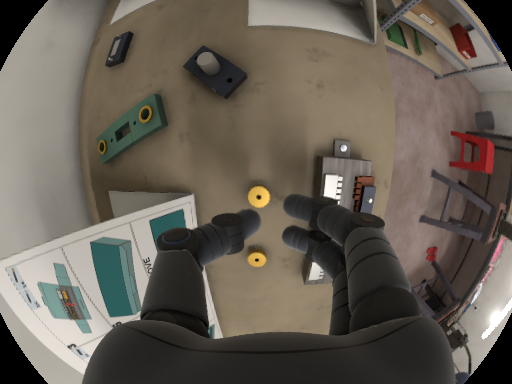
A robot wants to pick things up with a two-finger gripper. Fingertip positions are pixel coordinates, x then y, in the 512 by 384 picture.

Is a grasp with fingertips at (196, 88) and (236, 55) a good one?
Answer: Yes

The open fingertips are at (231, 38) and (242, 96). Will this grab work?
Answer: No

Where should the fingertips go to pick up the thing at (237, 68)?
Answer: [[196, 87], [229, 52]]

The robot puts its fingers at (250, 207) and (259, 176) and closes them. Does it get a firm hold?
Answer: Yes

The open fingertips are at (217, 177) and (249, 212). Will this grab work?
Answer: No

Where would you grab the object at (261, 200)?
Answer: [[240, 190], [278, 197]]

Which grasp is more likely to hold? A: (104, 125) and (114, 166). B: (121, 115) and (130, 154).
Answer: B

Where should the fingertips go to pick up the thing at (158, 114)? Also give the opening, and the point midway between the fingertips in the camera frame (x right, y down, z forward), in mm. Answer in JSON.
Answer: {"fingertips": [[125, 108], [134, 155]], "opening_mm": 81, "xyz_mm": [-197, -95, 202]}

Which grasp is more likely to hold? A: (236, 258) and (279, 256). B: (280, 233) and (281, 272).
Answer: A

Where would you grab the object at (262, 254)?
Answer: [[240, 253], [273, 256]]

